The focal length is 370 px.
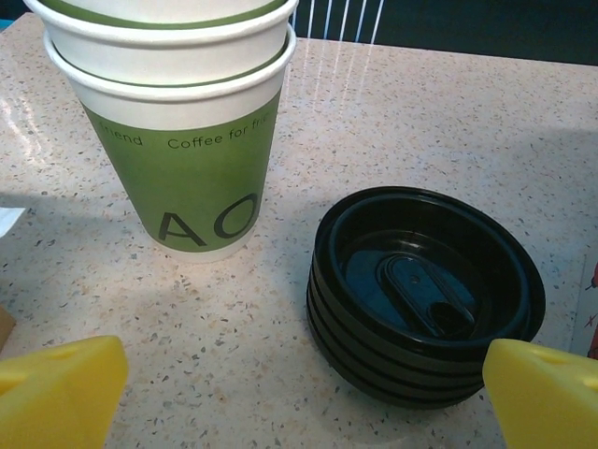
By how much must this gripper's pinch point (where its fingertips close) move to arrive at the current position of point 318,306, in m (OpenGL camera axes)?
(0.006, 0.001, -0.052)

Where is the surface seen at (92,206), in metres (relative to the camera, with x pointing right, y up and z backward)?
(-0.123, 0.011, -0.215)

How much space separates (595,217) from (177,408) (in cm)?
29.4

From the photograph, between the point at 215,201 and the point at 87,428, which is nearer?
the point at 87,428

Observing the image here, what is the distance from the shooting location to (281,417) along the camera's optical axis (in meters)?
0.15

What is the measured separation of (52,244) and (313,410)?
0.16 meters

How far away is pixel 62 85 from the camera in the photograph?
11.64 inches

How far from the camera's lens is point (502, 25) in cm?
40.9

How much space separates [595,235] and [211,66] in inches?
10.64

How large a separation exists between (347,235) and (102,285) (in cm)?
12.5

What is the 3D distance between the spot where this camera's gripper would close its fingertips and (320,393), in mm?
77

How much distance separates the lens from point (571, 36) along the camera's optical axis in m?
0.42

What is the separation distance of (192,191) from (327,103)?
206 millimetres

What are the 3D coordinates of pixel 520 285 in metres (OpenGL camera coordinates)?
(0.087, -0.024, -0.141)

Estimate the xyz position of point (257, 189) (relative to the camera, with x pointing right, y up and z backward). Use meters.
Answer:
(-0.020, 0.017, -0.177)

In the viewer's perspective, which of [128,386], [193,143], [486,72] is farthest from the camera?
[486,72]

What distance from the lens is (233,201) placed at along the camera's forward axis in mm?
165

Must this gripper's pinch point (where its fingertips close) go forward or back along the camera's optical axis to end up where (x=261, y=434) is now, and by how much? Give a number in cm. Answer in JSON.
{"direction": "forward", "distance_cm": 5.3}

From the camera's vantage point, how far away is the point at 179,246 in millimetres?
181

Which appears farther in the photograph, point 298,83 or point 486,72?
point 486,72

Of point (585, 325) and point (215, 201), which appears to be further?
point (585, 325)

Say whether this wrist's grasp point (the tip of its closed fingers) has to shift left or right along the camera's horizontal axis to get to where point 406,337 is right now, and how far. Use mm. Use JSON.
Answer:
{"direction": "right", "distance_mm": 34}

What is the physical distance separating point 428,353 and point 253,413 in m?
0.08

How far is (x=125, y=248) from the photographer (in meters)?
0.20

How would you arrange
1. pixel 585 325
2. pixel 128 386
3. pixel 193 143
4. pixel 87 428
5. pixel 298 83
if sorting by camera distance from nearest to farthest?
pixel 87 428
pixel 193 143
pixel 128 386
pixel 585 325
pixel 298 83

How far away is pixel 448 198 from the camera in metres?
0.17

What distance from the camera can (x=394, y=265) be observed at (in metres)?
0.16
